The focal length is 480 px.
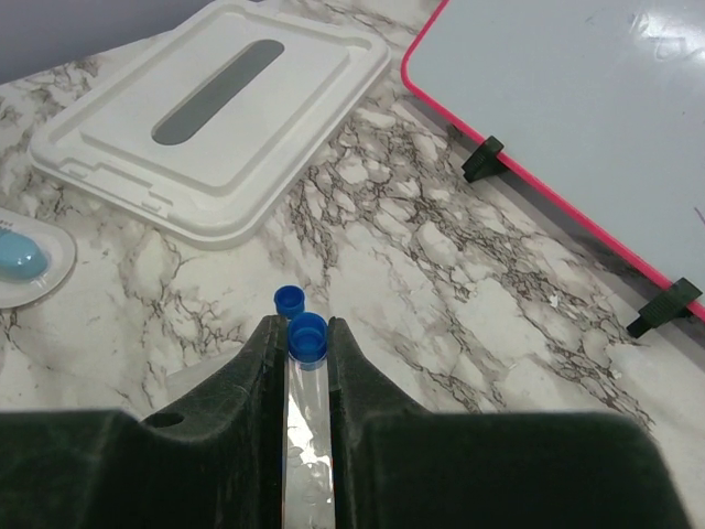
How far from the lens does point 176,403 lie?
0.080 meters

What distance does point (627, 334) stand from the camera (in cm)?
30.1

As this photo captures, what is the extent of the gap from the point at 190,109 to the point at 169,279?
16.3 centimetres

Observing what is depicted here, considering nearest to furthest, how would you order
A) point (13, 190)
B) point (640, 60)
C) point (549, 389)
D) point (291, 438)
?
1. point (291, 438)
2. point (549, 389)
3. point (640, 60)
4. point (13, 190)

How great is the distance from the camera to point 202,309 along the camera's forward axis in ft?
0.985

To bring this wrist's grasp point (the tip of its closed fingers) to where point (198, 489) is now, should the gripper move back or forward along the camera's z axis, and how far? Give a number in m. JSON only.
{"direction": "back", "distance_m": 0.098}

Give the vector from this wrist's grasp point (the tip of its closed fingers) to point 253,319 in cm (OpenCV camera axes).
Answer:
(-4.8, 1.4, 14.9)

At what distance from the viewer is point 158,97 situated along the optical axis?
405 millimetres

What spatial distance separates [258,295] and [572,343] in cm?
19.7

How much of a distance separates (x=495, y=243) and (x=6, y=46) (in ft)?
1.680

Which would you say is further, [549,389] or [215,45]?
[215,45]

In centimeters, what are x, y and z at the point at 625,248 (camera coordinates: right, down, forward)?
(16.7, -1.0, 30.1)

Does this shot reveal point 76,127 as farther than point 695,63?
Yes

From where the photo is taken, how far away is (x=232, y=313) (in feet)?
0.981

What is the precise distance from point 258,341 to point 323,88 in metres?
0.348

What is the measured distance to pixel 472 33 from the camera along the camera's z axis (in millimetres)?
381

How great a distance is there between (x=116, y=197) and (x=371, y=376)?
311mm

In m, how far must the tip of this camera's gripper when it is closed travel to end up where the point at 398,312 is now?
0.162

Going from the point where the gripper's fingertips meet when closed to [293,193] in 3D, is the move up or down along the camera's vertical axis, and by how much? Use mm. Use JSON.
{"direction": "up", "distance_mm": 74}

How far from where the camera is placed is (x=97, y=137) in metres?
0.373

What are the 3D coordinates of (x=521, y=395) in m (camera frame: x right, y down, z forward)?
(0.095, 0.074, 0.275)

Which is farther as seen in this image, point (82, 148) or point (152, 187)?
point (82, 148)

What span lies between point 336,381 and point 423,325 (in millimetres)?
213

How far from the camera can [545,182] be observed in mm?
334

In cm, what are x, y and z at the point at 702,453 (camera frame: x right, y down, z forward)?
(18.4, 10.0, 26.0)

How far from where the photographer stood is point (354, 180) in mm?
373

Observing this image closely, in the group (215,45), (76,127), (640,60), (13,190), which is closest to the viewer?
(640,60)
